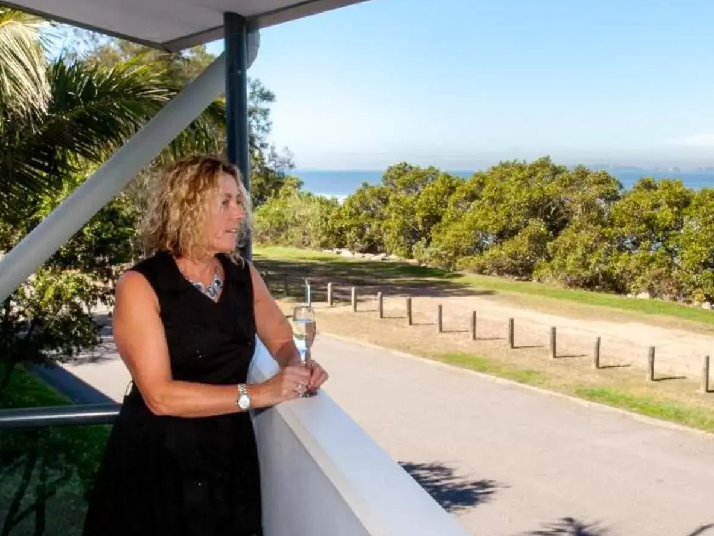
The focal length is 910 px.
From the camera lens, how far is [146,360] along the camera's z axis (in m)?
2.29

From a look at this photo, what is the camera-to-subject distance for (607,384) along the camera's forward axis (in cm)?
1475

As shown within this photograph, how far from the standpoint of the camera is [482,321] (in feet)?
68.2

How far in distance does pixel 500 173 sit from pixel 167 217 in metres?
27.7

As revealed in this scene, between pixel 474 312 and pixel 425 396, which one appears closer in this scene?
pixel 425 396

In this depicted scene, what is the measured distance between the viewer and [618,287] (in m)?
24.4

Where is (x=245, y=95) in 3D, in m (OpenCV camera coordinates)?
(-0.44, -0.71, 3.85)

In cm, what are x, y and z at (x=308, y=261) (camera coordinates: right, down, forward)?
(-157, -19, 3210)

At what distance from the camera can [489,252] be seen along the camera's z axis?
2893 centimetres

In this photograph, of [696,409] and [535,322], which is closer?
[696,409]

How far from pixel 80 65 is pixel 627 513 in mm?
7084

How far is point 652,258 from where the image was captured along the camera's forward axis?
924 inches

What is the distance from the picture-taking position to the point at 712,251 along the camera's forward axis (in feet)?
72.0

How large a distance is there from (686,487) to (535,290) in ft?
48.4

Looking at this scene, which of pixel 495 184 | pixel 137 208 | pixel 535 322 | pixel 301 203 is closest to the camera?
pixel 137 208

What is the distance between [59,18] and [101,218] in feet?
21.0

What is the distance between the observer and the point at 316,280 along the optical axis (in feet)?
88.4

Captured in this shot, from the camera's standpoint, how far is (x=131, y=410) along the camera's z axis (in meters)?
2.46

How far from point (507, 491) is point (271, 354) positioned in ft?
27.4

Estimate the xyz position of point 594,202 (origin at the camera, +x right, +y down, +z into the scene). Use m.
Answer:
(6.95, -1.89, 25.99)

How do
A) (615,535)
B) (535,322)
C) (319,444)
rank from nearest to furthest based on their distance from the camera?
(319,444) < (615,535) < (535,322)

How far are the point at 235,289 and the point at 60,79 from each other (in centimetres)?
634

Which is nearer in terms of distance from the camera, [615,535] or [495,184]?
[615,535]
